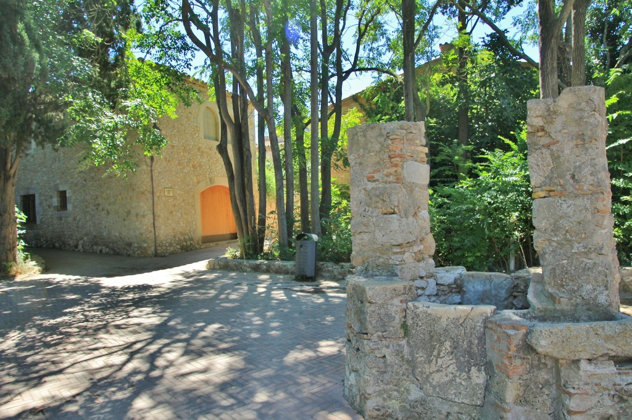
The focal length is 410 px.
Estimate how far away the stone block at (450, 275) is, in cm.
450.0
